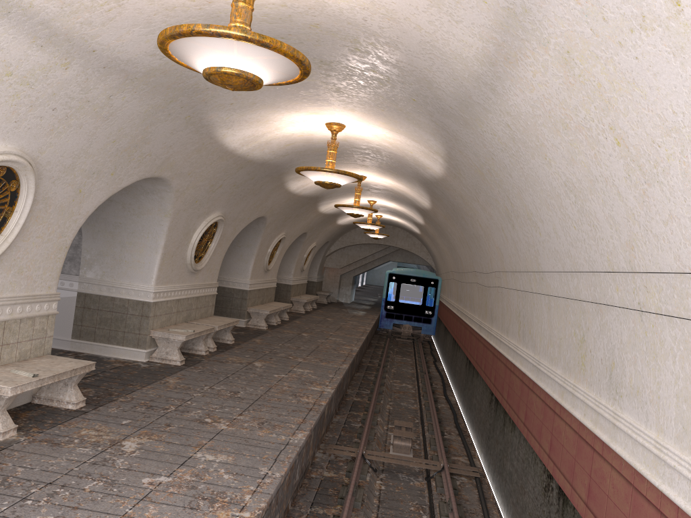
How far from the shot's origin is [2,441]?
214 inches

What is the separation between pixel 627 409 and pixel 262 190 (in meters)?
9.36

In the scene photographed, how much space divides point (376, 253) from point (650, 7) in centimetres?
2727

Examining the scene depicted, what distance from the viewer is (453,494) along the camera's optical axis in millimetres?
7770

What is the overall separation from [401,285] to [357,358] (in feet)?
29.2

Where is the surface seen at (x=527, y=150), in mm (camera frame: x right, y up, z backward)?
(1465, 872, -4820)

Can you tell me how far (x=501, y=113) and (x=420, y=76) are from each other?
1024 mm

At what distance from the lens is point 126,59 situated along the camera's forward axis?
5392 millimetres

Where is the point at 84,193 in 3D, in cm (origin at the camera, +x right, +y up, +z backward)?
(-298, 75, -683)

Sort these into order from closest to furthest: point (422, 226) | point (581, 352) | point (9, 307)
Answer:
point (581, 352) → point (9, 307) → point (422, 226)

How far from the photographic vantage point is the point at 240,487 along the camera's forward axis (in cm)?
507

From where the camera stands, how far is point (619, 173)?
11.2 feet

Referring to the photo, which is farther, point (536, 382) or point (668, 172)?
point (536, 382)

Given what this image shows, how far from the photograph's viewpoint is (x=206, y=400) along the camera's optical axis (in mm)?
7795

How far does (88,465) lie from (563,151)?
15.1ft

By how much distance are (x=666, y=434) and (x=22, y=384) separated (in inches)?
209

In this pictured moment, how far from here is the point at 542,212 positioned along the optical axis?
5.41 meters

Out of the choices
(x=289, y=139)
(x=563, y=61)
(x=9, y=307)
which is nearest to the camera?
(x=563, y=61)

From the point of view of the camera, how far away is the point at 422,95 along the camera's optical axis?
5.94 meters

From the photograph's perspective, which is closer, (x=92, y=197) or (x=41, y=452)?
(x=41, y=452)

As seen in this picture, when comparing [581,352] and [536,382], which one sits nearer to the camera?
[581,352]

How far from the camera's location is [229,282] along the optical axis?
15.7m

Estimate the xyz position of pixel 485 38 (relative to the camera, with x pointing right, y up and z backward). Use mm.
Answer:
(898, 1413, -3839)
